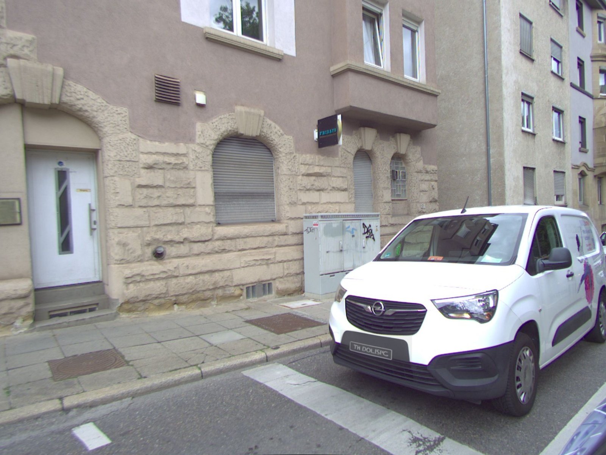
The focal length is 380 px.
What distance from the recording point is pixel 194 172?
6655 millimetres

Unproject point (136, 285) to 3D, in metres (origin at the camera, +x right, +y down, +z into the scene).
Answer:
(-2.61, 0.87, 5.92)

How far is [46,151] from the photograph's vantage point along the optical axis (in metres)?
5.76

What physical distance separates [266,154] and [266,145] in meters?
0.18

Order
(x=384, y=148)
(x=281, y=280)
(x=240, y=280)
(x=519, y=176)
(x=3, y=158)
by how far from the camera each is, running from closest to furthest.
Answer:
(x=3, y=158), (x=240, y=280), (x=281, y=280), (x=384, y=148), (x=519, y=176)

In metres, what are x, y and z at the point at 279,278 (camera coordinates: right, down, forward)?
(-0.48, 1.01, 7.71)

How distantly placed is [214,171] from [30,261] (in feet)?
10.6

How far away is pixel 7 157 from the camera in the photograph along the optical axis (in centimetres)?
514

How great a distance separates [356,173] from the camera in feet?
32.1

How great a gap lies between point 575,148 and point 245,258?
69.2ft

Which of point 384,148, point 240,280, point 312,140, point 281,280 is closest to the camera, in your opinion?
point 240,280

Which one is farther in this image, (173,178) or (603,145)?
(603,145)

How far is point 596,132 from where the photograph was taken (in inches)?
901

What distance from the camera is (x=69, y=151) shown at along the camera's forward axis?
5.95 m

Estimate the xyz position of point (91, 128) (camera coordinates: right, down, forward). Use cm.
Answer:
(-329, -148, 584)

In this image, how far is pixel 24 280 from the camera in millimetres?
5132

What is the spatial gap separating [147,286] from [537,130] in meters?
17.5

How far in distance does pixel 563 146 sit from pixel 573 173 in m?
1.78

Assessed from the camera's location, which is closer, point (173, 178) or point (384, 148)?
point (173, 178)

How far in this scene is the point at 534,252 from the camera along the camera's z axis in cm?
408

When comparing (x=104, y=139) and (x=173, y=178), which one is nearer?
(x=104, y=139)

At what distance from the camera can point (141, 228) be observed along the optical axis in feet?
19.9

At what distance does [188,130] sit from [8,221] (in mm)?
2926
